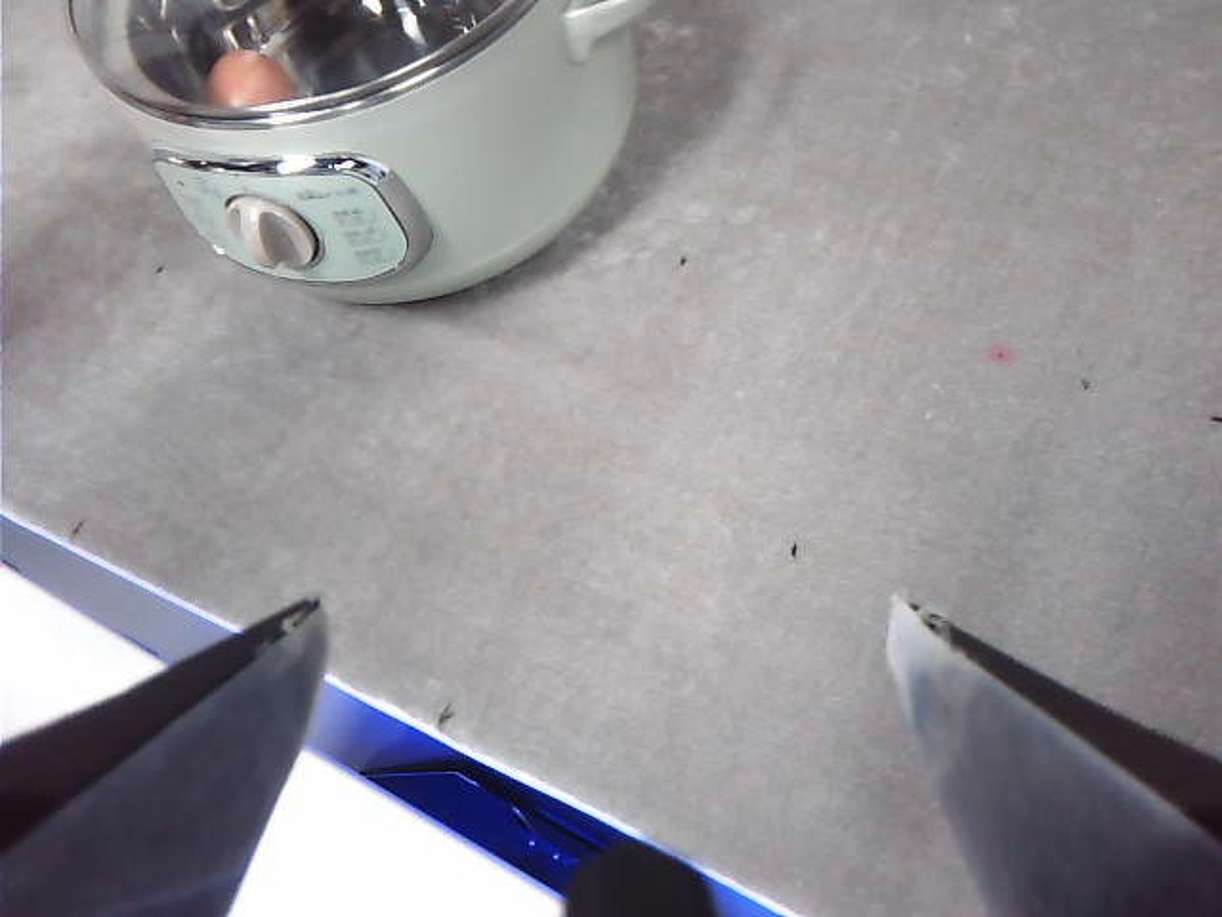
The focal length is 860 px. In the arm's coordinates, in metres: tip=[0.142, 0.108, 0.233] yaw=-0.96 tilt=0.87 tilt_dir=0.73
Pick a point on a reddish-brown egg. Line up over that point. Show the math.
Reddish-brown egg: pixel (245, 79)
Where the gripper would land: (701, 800)
Gap right in the picture: about -0.203 m
Gap up in the picture: about 0.314 m
Picture right, in the arm's axes = (cos(yaw), sin(yaw)) = (cos(-0.96), sin(-0.96)) = (0.574, -0.819)
Picture up, in the arm's axes = (-sin(yaw), cos(yaw)) = (0.819, 0.574)
Move = gap right * picture right + gap up * picture up = -0.203 * (0.574, -0.819) + 0.314 * (0.819, 0.574) = (0.141, 0.346) m
New position = tip + move = (0.142, 0.108) + (0.141, 0.346) = (0.283, 0.454) m
Length of the move = sqrt(0.141^2 + 0.346^2) = 0.374 m
Lined up already (within 0.02 m)? 0.374 >= 0.02, so no
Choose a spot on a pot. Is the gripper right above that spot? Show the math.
Pot: pixel (499, 155)
Where the gripper would land: (701, 800)
Gap right in the picture: about -0.072 m
Gap up in the picture: about 0.247 m
Picture right, in the arm's axes = (cos(yaw), sin(yaw)) = (cos(-0.96), sin(-0.96)) = (0.574, -0.819)
Picture up, in the arm's axes = (-sin(yaw), cos(yaw)) = (0.819, 0.574)
Move = gap right * picture right + gap up * picture up = -0.072 * (0.574, -0.819) + 0.247 * (0.819, 0.574) = (0.161, 0.201) m
New position = tip + move = (0.142, 0.108) + (0.161, 0.201) = (0.303, 0.309) m
Length of the move = sqrt(0.161^2 + 0.201^2) = 0.258 m
Lined up (within 0.02 m)? 0.258 >= 0.02, so no
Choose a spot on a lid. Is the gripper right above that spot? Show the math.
Lid: pixel (346, 46)
Where the gripper would land: (701, 800)
Gap right in the picture: about -0.171 m
Gap up in the picture: about 0.366 m
Picture right, in the arm's axes = (cos(yaw), sin(yaw)) = (cos(-0.96), sin(-0.96)) = (0.574, -0.819)
Picture up, in the arm's axes = (-sin(yaw), cos(yaw)) = (0.819, 0.574)
Move = gap right * picture right + gap up * picture up = -0.171 * (0.574, -0.819) + 0.366 * (0.819, 0.574) = (0.202, 0.350) m
New position = tip + move = (0.142, 0.108) + (0.202, 0.350) = (0.344, 0.458) m
Length of the move = sqrt(0.202^2 + 0.350^2) = 0.404 m
Lined up (within 0.02 m)? 0.404 >= 0.02, so no
